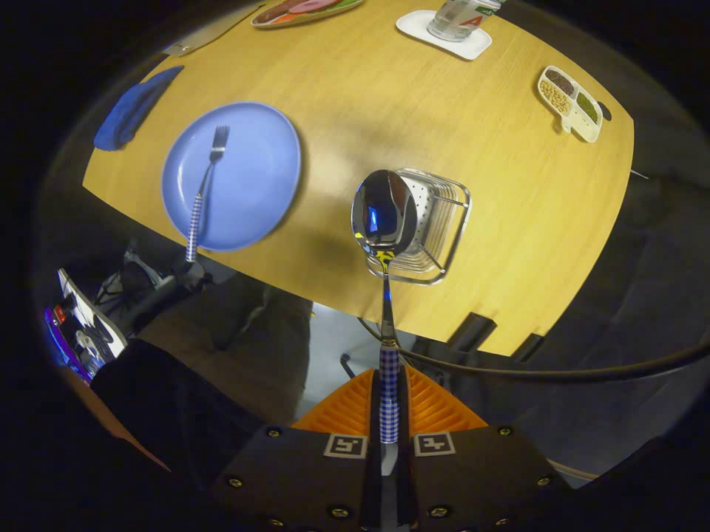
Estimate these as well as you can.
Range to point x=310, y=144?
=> 10.0 inches
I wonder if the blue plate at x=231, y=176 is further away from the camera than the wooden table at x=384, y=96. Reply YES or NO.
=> YES
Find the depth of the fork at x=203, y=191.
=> 10.4 inches
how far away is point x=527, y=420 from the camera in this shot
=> 21.4 inches
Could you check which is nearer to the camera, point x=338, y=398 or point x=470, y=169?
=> Point x=338, y=398
